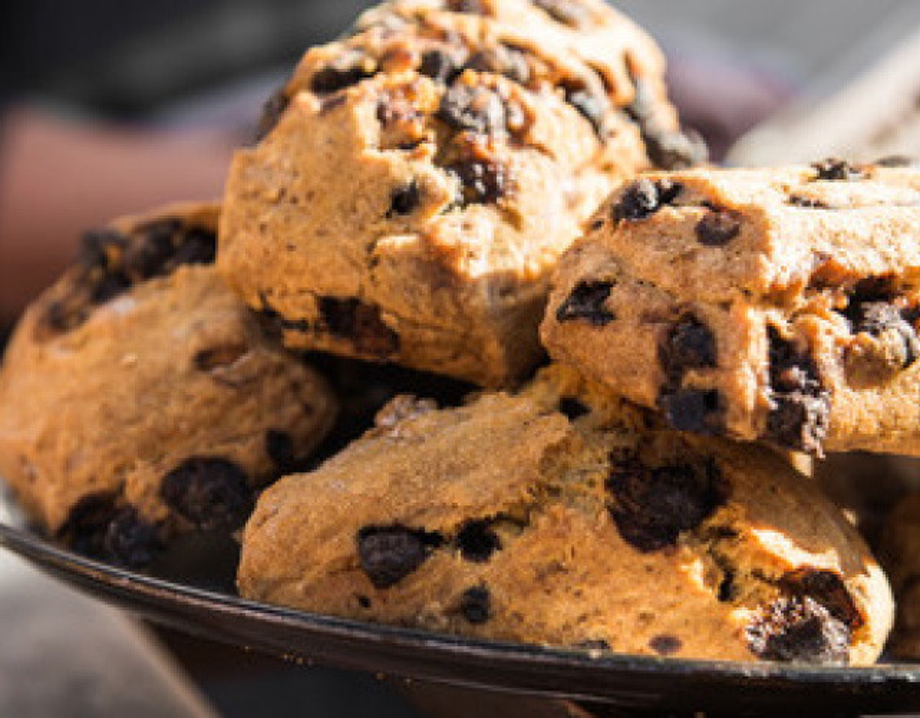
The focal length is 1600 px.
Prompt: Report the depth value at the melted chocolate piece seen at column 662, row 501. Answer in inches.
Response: Around 7.9in.

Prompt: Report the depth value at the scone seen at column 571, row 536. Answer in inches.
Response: Around 7.9in.

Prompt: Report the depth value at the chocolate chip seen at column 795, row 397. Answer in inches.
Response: Around 7.4in.

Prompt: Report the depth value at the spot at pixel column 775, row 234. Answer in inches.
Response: Around 7.7in.

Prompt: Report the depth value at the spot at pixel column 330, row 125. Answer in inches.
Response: Around 9.1in.

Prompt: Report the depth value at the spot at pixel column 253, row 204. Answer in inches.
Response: Around 9.2in.

